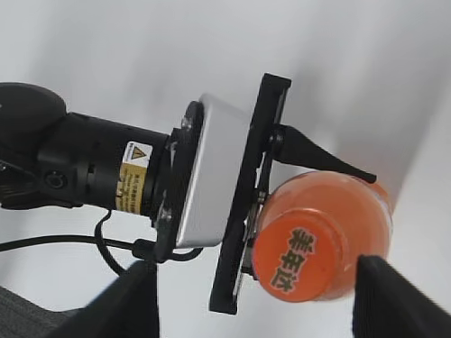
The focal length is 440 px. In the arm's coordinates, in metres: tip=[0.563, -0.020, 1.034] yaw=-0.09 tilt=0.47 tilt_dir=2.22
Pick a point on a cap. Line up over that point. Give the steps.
Cap: at (298, 255)
Where the gripper would land: (282, 270)
Error right in the picture ≈ 0.006 m
Error up in the picture ≈ 0.006 m
Picture right, in the arm's axes = (cos(yaw), sin(yaw)) = (cos(-0.09), sin(-0.09)) = (0.996, -0.090)
Picture up, in the arm's axes = (-sin(yaw), cos(yaw)) = (0.090, 0.996)
Move = error right × picture right + error up × picture up = 0.006 × (0.996, -0.090) + 0.006 × (0.090, 0.996) = (0.007, 0.005) m
New position = tip + move = (0.563, -0.020) + (0.007, 0.005) = (0.570, -0.015) m
Length of the move = √(0.007² + 0.005²) = 0.009 m
Already lined up (within 0.02 m)? 0.009 < 0.02, so yes
